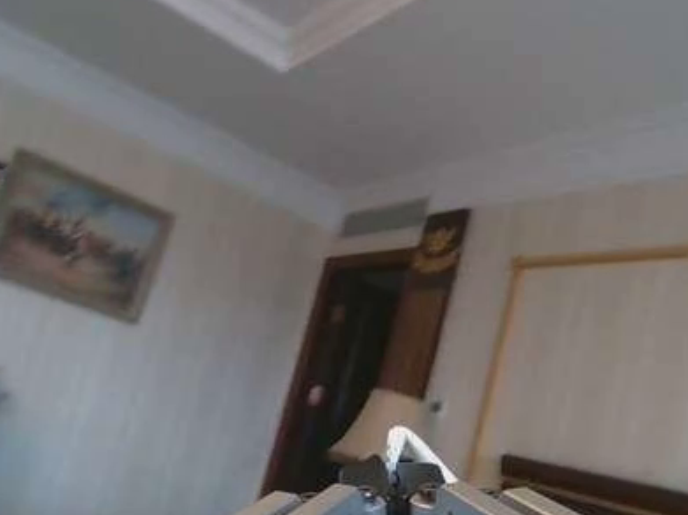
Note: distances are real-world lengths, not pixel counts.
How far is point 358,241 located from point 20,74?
1913mm

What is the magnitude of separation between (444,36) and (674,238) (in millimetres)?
1063

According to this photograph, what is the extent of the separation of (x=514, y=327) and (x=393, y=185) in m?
1.340

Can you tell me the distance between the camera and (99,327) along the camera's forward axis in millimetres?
3485

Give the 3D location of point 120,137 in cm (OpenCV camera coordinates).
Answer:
(-114.8, -60.9, 363.2)

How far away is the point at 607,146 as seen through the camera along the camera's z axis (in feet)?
9.078

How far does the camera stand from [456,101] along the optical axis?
2.905m

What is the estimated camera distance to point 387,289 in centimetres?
409.5

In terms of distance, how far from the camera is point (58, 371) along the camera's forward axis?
335.7 cm

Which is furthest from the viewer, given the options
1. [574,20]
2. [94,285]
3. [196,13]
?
[94,285]

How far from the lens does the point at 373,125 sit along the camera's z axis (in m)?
3.313

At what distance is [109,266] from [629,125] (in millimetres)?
2497

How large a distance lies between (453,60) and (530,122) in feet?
1.607

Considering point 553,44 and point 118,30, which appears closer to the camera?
point 553,44

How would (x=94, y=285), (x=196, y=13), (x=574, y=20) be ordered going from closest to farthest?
(x=574, y=20) → (x=196, y=13) → (x=94, y=285)

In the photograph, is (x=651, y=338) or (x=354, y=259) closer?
(x=651, y=338)

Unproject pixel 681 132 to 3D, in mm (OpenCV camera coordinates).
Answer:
(1218, -447, 2527)

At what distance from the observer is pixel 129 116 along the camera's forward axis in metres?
3.667

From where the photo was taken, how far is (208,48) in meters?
3.018

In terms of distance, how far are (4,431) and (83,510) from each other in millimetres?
559

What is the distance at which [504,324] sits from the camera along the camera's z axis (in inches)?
112.45

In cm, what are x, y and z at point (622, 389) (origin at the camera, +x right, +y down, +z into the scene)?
(94.4, 44.9, 231.5)

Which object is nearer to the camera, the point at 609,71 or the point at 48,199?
the point at 609,71
